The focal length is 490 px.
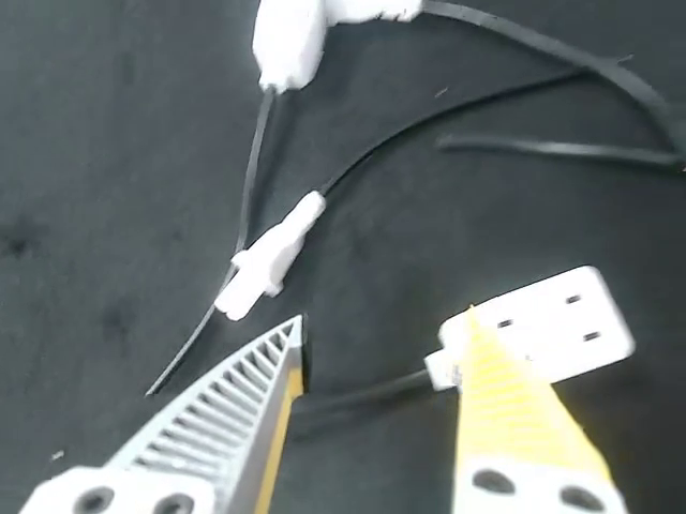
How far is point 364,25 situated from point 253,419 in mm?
185

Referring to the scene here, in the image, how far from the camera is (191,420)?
88 mm

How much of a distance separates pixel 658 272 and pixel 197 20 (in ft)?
0.73

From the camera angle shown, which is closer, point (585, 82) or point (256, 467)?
point (256, 467)

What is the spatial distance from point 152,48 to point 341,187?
0.12 m

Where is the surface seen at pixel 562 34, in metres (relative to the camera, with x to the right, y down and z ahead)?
(0.094, -0.088, 0.200)

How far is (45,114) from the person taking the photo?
0.23 meters

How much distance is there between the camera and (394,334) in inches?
6.95

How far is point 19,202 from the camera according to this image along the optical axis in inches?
8.75

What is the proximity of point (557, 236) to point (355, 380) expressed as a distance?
0.09 metres

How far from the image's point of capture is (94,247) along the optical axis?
209 mm

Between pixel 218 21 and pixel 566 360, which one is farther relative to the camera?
pixel 218 21

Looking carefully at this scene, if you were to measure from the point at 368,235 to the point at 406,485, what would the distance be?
0.09 metres

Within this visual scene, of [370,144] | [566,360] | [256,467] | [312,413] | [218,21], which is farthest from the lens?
[218,21]

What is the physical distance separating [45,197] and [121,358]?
3.38 inches

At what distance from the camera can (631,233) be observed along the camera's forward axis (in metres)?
0.17

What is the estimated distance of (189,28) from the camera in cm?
23.4

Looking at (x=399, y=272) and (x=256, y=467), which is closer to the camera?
(x=256, y=467)

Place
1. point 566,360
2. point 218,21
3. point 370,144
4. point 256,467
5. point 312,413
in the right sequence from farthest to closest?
point 218,21, point 370,144, point 312,413, point 566,360, point 256,467

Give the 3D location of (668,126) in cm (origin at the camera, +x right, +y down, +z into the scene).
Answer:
(12.6, -4.6, 18.2)

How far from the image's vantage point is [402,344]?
17.5cm

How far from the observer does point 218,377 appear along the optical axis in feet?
0.33

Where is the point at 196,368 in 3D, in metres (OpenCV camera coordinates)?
(-0.051, 0.045, 0.185)
